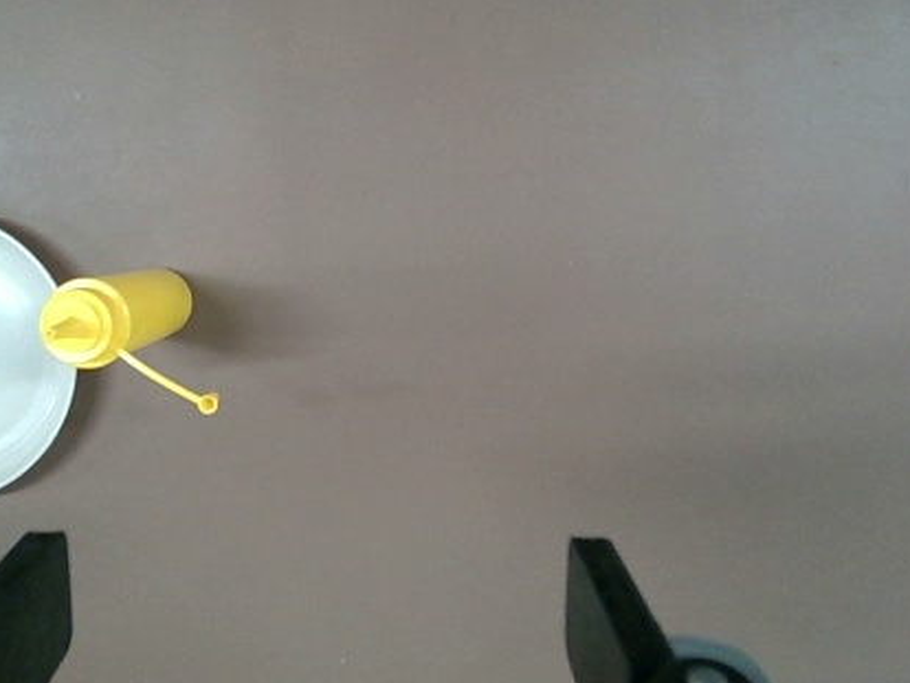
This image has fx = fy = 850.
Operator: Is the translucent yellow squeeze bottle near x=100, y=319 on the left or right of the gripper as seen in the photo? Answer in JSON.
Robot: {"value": "left"}
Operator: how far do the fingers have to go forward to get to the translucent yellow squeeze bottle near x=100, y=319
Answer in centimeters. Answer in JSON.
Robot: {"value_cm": 27.4}
